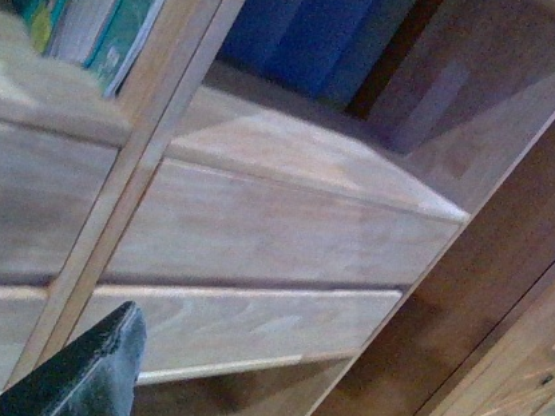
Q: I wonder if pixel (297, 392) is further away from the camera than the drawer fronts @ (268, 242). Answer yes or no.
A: yes
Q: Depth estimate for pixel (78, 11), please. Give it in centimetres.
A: 43.2 centimetres
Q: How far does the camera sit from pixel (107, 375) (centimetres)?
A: 8.6 centimetres
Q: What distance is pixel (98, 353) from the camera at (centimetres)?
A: 8.4 centimetres
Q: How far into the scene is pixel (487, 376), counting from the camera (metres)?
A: 1.041 metres
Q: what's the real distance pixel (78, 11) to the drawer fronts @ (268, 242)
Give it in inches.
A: 11.4 inches
